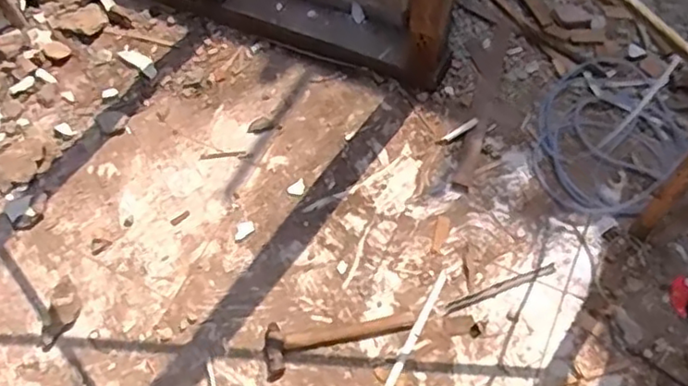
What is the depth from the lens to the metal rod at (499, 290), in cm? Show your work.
Edge pixels: (443, 311), (554, 266)
True span across the line of sight ~ 26.6 cm
Span in pixels = sqrt((554 - 443)**2 + (311 - 266)**2) = 120 px
Focal length ~ 640 px
Depth = focal length * true span / span in pixels = 640 * 26.6 / 120 = 141.9 cm
